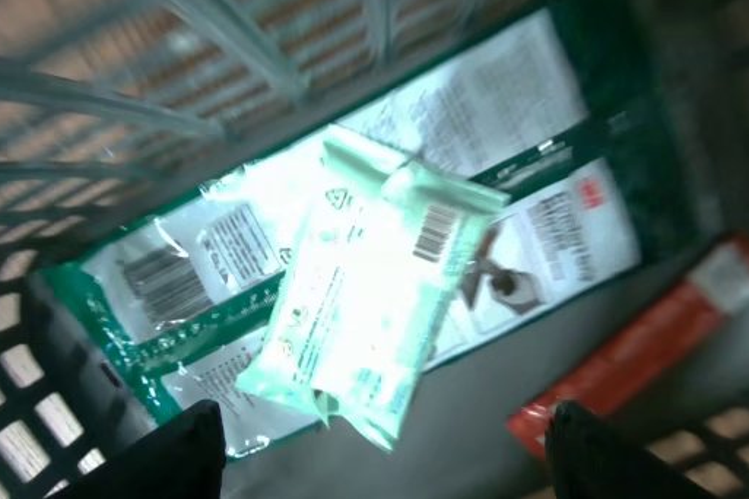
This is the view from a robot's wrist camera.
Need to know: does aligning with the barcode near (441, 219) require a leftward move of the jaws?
No

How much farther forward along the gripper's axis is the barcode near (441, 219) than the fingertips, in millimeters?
128 mm along the approach axis.

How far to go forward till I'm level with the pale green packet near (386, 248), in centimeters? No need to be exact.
Approx. 12 cm.

